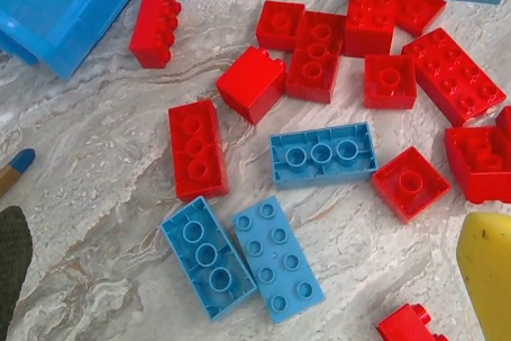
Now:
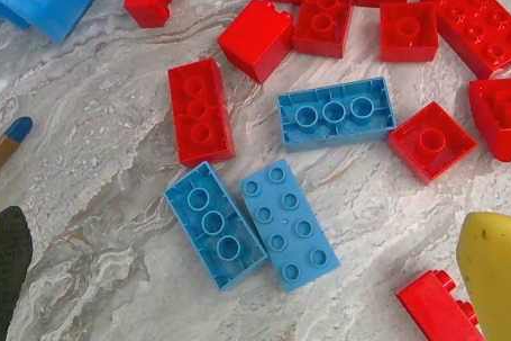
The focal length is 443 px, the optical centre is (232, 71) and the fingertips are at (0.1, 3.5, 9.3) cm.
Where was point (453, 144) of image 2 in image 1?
[429, 186]
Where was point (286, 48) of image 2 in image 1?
[279, 93]
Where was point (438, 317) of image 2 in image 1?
out of view
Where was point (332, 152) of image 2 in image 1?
[319, 191]
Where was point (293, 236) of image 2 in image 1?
[281, 269]
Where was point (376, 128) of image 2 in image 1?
[360, 170]
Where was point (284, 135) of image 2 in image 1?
[275, 174]
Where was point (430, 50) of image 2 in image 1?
[410, 99]
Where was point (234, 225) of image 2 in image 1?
[226, 258]
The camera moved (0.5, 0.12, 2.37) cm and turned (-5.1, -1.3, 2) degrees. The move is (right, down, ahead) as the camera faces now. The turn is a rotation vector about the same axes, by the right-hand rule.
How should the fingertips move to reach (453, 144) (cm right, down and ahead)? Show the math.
Same point in image 1: (429, 186)
Lens distortion: small
Without the rotation = (429, 186) rotated by (5.1, 1.3, -2) degrees = (441, 139)
Disparity in x = 441 - 453 = -12 px
Pixels from centre = 441 - 232 = 209 px
Depth = (focal length × move right - pixels from centre × move ahead) / disparity = (443 × 0.5 - 209 × 2.37) / (-12) = (221.5 - 495.33) / (-12) = -273.83 / (-12) = 22.8 cm
Right of the camera = (x - centre x) × depth / focal length = (453 - 232) × 22.8 / 443 = 11.4 cm
Down from the camera = (y - centre y) × depth / focal length = (144 - 71) × 22.8 / 443 = 3.8 cm
Offset = (right, down, depth) - fingertips = (11.4, 3.8, 22.8) - (0.1, 3.5, 9.3) = (11.3, 0.3, 13.5) cm
Is that point where the fingertips would close? no
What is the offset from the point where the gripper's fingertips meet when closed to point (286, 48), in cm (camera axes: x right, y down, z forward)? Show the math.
Same point in image 1: (279, 93)
Lens distortion: small
Without the rotation = (279, 93) rotated by (5.1, 1.3, -2) degrees = (289, 52)
Disparity in y = 52 - 48 = 4 px, too small to triangulate
Depth ≈ 29.4 cm
Right of the camera = (x - centre x) × depth / focal length = (286 - 232) × 29.4 / 443 = 3.6 cm
Down from the camera = (y - centre y) × depth / focal length = (48 - 71) × 29.4 / 443 = -1.5 cm
Offset = (right, down, depth) - fingertips = (3.6, -1.5, 29.4) - (0.1, 3.5, 9.3) = (3.5, -5.0, 20.1) cm
Is that point where the fingertips would close? no
